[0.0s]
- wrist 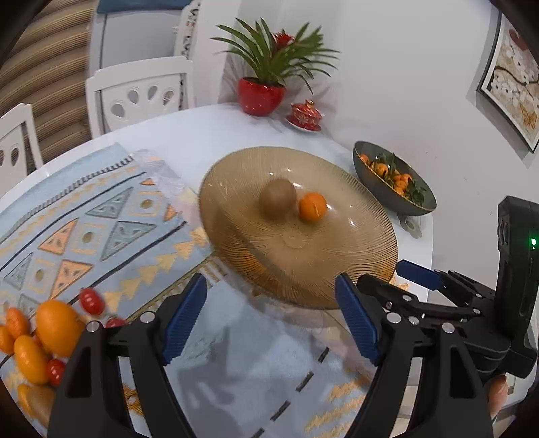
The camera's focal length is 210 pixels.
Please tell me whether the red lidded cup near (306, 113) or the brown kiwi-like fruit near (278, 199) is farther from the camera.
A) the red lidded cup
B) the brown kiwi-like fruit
A)
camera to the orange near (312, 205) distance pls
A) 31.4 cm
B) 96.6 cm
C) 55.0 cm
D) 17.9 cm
A)
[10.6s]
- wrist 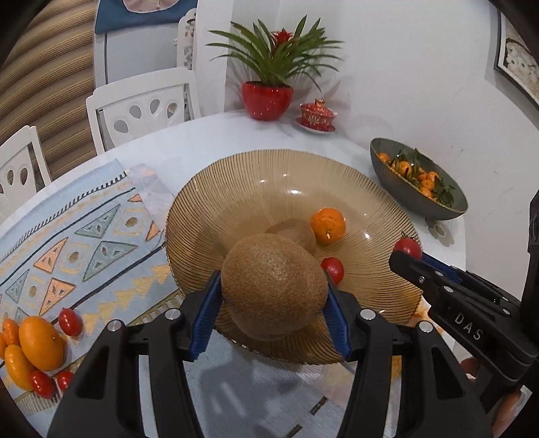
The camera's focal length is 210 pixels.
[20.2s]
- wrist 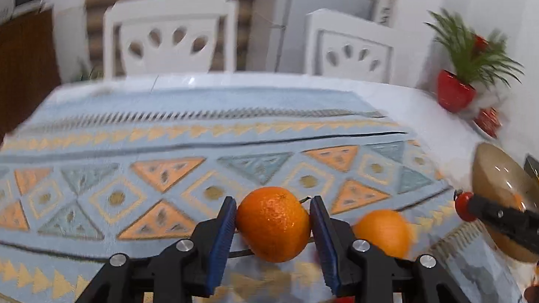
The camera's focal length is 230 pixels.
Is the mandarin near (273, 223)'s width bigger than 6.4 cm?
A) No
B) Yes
A)
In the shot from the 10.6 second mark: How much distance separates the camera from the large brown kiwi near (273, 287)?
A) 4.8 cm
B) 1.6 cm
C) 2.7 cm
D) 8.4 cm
D)
